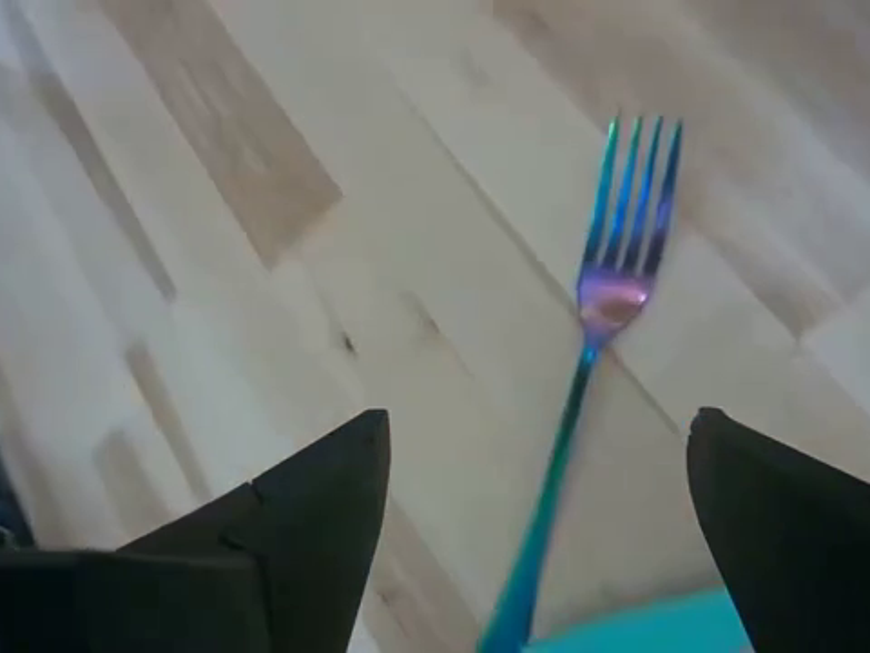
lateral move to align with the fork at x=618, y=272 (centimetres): right 3
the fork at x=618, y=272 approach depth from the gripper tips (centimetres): 9
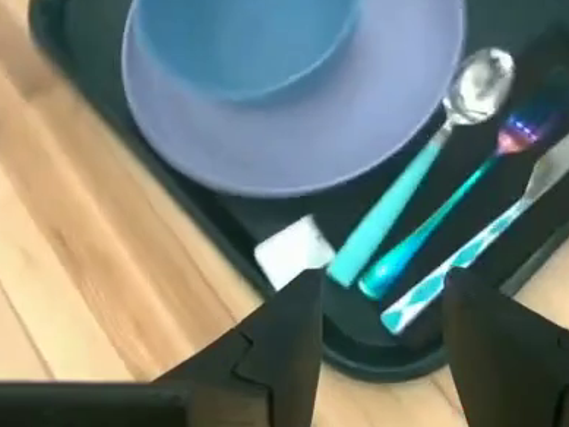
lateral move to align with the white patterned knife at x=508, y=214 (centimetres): right 10
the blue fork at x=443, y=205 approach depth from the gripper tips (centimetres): 21
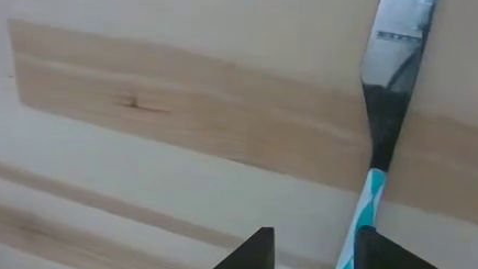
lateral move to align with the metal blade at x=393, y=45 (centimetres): right 3
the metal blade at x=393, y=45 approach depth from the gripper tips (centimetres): 3
